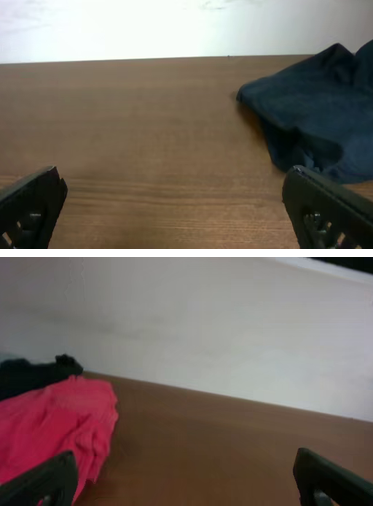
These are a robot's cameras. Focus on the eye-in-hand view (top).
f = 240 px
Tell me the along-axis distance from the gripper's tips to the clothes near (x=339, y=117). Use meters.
0.179 m
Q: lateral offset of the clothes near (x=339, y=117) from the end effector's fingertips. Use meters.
right by 0.194 m
